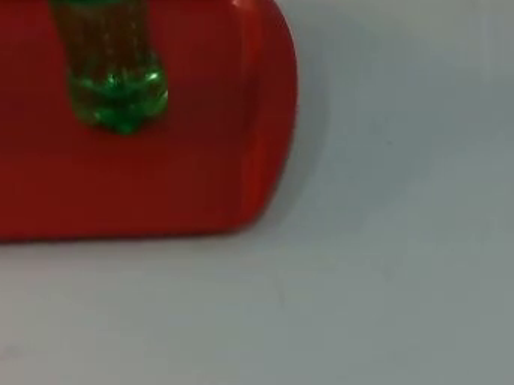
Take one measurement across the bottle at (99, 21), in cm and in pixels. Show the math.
Real size ≈ 5.2 cm
Endpoints: (58, 29), (148, 13)
Size in the image = √((148 − 58)² + (29 − 13)²) = 91 px
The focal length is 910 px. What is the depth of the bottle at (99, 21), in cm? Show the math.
Distance = focal length × real size ÷ size in the image = 910 × 5.2 ÷ 91 = 52.0 cm
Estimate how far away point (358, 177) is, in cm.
56.5
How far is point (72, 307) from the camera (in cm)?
49.5
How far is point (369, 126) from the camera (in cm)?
59.6
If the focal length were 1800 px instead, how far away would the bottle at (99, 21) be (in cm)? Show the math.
Distance = focal length × real size ÷ size in the image = 1800 × 5.2 ÷ 91 = 102.9 cm
